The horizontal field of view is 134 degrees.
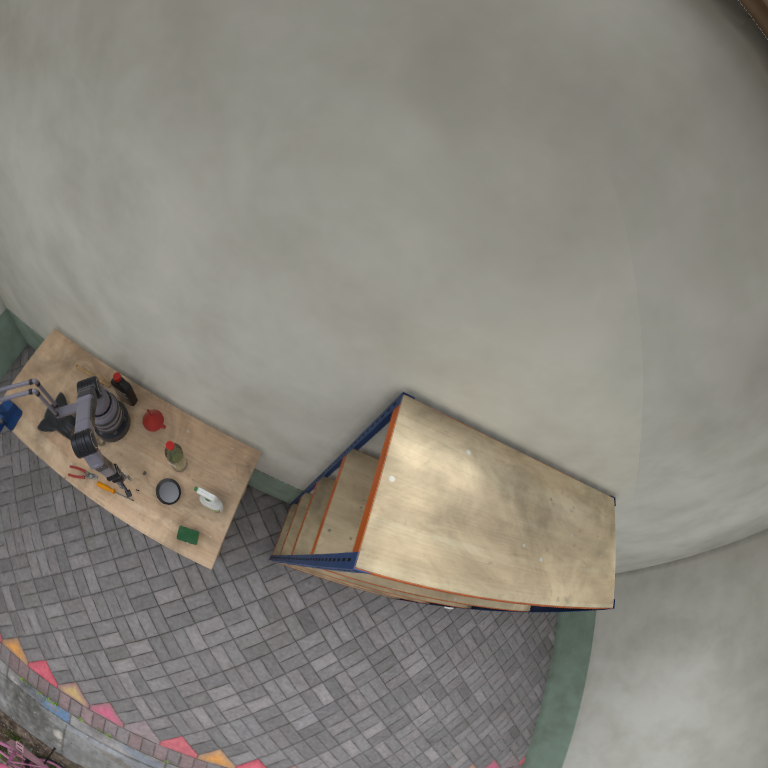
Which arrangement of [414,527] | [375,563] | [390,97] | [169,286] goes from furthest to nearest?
[169,286]
[414,527]
[375,563]
[390,97]

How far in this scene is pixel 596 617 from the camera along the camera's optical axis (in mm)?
2185

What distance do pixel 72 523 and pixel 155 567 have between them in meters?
0.712

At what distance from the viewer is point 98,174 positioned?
47.7 centimetres

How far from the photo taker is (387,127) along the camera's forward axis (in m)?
0.377

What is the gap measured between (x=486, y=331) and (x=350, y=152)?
41.8 centimetres

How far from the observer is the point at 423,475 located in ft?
2.464

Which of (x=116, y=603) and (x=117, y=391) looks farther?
(x=116, y=603)

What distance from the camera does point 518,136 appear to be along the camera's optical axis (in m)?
0.339

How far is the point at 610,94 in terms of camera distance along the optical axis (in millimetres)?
239

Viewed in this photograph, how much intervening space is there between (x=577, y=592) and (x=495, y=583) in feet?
1.206

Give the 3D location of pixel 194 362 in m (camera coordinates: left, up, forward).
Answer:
(0.667, 0.076, 1.028)

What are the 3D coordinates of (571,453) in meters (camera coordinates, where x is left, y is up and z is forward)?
(-0.578, -0.214, 0.889)

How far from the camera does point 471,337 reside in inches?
25.85

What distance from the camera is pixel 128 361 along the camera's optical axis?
3.940 feet

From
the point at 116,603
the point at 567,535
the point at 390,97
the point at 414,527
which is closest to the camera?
the point at 390,97

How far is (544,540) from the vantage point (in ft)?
2.629

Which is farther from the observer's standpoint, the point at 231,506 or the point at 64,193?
the point at 231,506

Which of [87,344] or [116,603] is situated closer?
[87,344]

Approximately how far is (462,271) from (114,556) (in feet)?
8.381

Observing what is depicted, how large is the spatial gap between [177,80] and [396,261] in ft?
1.823

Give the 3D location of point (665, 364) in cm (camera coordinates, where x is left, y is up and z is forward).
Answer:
(-62.3, 4.3, 54.2)

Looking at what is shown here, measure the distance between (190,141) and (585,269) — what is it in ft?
2.463
